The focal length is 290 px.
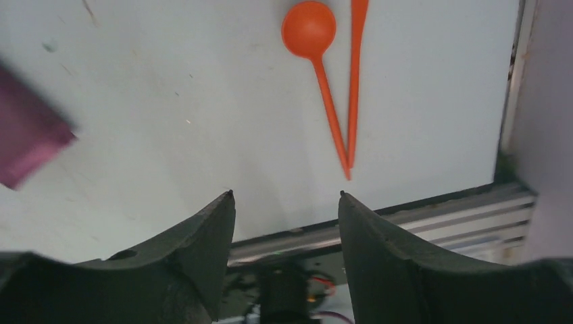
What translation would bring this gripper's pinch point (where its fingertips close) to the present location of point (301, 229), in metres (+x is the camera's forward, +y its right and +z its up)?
(0.201, 0.016, -0.064)

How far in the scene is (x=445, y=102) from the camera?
26.9 cm

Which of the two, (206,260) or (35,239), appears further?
(35,239)

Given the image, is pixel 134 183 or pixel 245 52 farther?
pixel 134 183

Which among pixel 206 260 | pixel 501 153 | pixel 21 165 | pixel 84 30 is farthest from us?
pixel 501 153

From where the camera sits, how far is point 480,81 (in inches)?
10.19

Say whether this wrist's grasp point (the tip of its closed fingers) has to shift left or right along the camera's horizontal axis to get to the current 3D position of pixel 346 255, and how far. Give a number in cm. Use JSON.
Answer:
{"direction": "right", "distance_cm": 2.6}

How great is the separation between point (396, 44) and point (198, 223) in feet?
0.71

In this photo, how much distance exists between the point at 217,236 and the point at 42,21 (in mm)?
233

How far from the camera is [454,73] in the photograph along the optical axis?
0.833ft

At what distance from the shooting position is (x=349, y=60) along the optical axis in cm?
24.3

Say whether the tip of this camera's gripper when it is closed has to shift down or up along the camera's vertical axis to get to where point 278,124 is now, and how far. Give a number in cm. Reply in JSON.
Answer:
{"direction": "up", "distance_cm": 5.2}

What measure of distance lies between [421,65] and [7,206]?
1.443 ft

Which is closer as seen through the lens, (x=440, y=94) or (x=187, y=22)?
(x=187, y=22)

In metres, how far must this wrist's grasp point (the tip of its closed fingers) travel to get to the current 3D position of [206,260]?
0.06

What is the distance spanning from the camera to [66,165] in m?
0.28

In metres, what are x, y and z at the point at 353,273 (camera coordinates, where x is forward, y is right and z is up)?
(0.110, 0.025, -0.042)

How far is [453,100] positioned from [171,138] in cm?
26.5

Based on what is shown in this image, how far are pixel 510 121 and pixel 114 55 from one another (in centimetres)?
37.3

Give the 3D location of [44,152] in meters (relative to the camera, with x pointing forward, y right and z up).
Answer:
(0.250, -0.212, 0.008)

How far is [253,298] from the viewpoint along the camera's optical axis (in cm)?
40.6

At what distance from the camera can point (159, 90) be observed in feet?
0.82

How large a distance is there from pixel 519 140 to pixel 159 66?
1.220ft

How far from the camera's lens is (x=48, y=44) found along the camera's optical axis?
0.23m

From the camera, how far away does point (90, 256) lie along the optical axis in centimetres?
35.7

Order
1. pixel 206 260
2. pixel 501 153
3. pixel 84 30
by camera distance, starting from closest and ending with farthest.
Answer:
pixel 206 260, pixel 84 30, pixel 501 153

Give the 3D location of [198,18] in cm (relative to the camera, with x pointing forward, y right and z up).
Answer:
(22.0, -6.9, 10.9)
